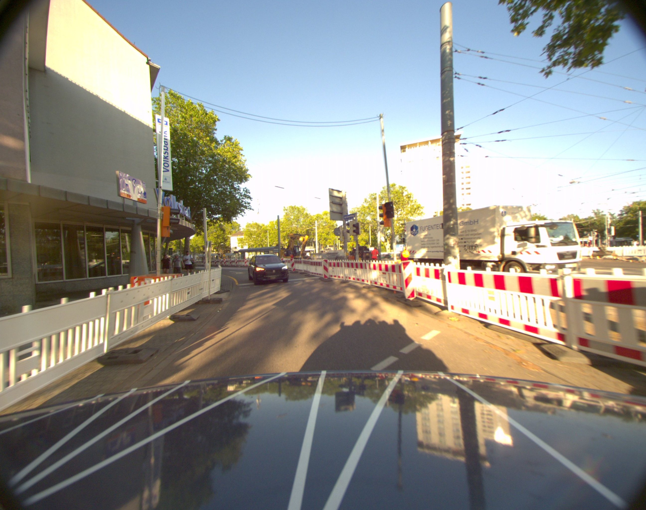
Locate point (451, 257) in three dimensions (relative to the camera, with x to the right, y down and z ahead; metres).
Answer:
(6.03, 0.01, 10.71)

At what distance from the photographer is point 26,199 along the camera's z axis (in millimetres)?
5572

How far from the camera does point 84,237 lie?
396 inches

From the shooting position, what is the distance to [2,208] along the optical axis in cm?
611

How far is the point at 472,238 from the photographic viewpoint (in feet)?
37.3

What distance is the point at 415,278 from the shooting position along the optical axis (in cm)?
619

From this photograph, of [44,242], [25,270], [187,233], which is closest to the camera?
[25,270]

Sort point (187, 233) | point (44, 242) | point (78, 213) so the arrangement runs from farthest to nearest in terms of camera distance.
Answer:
point (187, 233) > point (44, 242) > point (78, 213)

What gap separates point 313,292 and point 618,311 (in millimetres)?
8367

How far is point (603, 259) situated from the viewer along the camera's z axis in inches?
847

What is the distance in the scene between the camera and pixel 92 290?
10289 millimetres

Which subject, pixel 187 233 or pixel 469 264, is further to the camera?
pixel 187 233

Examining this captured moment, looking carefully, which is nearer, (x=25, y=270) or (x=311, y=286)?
(x=25, y=270)

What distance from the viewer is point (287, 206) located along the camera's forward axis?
76.3m

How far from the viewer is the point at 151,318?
15.9 feet

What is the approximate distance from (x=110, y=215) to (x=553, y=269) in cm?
1654

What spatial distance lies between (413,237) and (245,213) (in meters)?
23.8

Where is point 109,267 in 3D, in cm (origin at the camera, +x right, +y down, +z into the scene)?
(-1056, 49, 1113)

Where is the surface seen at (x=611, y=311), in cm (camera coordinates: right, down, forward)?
(299, 56, 236)

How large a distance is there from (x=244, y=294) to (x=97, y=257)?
749cm

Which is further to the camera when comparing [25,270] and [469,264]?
[469,264]

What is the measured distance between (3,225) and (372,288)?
1102 centimetres

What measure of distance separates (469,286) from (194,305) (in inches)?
296
